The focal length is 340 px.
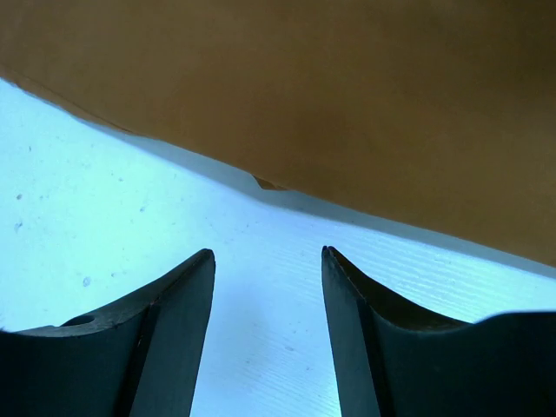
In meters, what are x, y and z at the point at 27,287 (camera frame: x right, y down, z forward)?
(-0.233, 0.071, 0.314)

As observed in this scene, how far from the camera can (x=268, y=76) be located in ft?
0.92

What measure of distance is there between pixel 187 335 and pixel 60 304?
268 millimetres

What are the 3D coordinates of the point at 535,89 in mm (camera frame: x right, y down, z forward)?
(185, -88, 246)

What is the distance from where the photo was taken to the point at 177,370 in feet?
0.31

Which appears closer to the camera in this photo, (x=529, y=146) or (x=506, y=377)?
(x=506, y=377)

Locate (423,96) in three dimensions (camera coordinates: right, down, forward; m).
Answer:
(0.110, -0.087, 0.261)

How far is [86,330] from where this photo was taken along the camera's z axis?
6.5 centimetres

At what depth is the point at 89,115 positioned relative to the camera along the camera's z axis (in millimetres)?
315

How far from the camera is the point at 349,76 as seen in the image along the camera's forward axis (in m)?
0.27

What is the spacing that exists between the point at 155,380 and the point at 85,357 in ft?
0.11

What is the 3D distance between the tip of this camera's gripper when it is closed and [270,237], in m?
0.13

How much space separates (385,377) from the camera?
62mm

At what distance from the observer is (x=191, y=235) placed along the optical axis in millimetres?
293

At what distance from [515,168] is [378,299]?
21.6cm

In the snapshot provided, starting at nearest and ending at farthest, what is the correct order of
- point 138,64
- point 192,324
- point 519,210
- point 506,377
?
1. point 506,377
2. point 192,324
3. point 519,210
4. point 138,64

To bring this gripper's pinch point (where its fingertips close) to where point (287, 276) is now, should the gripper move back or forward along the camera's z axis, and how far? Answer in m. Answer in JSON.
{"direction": "forward", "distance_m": 0.128}

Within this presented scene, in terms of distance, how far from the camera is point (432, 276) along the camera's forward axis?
0.26m

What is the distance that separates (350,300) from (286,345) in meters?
0.20

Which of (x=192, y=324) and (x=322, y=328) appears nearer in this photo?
(x=192, y=324)

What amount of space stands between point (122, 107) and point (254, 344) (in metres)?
0.23

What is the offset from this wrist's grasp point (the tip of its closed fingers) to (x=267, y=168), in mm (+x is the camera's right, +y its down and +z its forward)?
(-5, -54, 127)

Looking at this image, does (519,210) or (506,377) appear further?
(519,210)

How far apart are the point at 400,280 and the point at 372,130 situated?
0.384 ft

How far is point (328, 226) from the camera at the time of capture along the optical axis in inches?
10.82

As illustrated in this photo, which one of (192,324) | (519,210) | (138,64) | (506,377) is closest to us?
(506,377)

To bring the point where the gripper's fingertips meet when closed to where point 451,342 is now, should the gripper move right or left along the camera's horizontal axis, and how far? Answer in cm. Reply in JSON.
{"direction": "right", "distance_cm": 2.7}
